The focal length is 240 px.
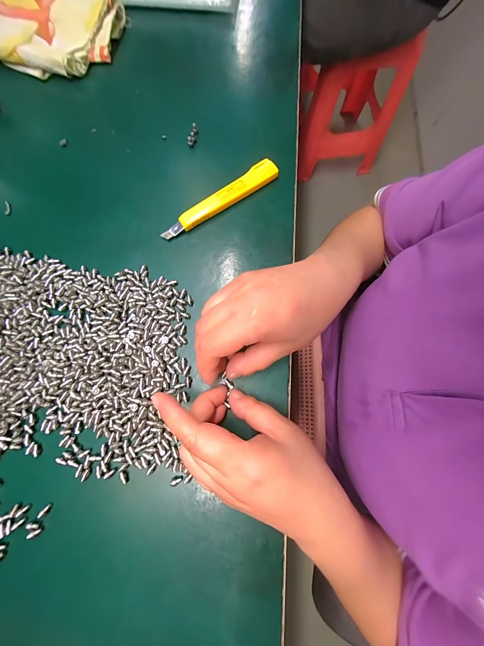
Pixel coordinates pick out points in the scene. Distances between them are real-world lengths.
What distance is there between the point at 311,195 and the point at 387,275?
4.015 ft

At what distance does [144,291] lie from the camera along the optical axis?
0.780 ft

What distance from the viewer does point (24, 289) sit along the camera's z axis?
238 mm

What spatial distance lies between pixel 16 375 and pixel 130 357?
0.342ft

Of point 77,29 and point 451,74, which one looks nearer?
point 77,29

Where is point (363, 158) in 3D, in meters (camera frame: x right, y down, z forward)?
(0.518, -0.699, 1.037)

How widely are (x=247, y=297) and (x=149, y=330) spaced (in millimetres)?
110

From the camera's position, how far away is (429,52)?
735 mm

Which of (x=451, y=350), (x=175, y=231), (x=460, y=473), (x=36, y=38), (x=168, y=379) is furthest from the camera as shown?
(x=36, y=38)

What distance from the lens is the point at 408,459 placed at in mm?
178

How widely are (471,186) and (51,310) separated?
15.07 inches

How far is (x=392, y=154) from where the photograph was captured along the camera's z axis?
1099mm

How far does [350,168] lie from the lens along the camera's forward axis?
109.7 centimetres

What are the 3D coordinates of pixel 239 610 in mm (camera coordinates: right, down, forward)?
(-2, 222, 189)

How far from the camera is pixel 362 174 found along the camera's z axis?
1146mm

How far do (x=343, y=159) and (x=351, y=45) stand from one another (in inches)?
15.41

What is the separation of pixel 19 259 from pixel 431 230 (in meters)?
0.398

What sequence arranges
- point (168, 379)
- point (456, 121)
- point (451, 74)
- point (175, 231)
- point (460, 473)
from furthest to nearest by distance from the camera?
point (456, 121), point (451, 74), point (175, 231), point (168, 379), point (460, 473)

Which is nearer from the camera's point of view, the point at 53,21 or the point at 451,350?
the point at 451,350

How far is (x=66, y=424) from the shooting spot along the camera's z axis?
0.706 feet

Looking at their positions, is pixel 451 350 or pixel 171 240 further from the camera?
pixel 171 240

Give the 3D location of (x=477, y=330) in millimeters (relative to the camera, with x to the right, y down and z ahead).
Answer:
(160, 5, 165)

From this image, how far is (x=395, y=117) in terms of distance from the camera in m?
0.922
